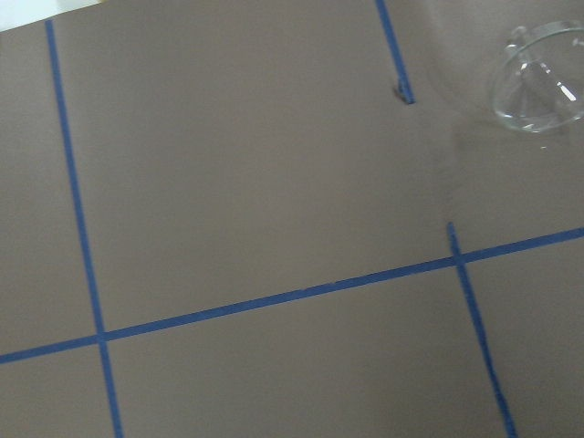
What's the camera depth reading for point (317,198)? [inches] Seen from the camera, point (317,198) lies at a depth of 18.1 inches.
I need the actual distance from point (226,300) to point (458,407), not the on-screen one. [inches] The actual distance between point (226,300) and point (458,407) is close to 10.2 inches.
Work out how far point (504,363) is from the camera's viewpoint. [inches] Along the camera's viewing axis, point (504,363) is 16.5 inches out.
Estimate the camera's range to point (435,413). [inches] In this image, the depth of point (435,413) is roughly 16.6 inches.
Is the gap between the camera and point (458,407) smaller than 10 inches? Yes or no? No.
